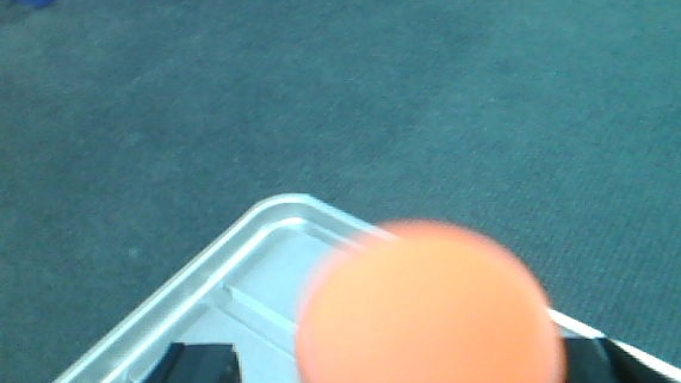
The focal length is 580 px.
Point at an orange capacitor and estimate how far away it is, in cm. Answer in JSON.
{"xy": [431, 359], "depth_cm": 8.1}
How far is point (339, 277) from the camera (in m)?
0.090
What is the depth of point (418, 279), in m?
0.088
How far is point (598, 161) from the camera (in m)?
0.241
